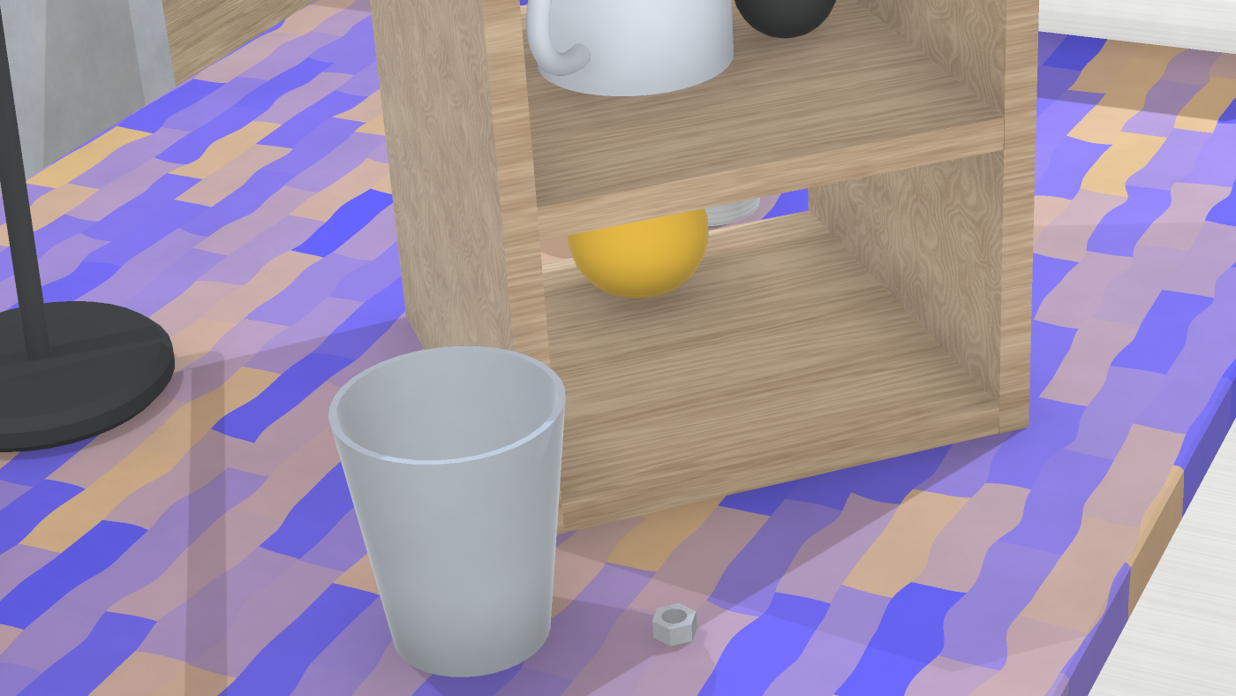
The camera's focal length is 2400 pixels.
(1) Along the viewing direction, how far away is the cup seen at (457, 515), in centimetres? Digits only.
Solution: 90.2
(2) I'd like the distance from the camera to the nut seen at (674, 624). Measure in centimetres. Digits only.
Solution: 95.8
(3) At what distance from the camera does the point at (799, 50) appear, in centimetres? Digits only.
Solution: 109.7
(4) I need to know if the point at (991, 232) is closer than 200 cm to the camera. Yes or no?
Solution: Yes.
(5) What's the length of the vector from the point at (1005, 276) to the point at (1185, 625), in centimetres? Digits only.
Solution: 69.8
(6) Estimate the distance between the camera and the point at (1185, 625). Measure in centimetres. Digits only.
Solution: 167.3
(7) Hey, which is nearer the camera, the point at (1161, 642) or the point at (1005, 276)?
Solution: point at (1005, 276)
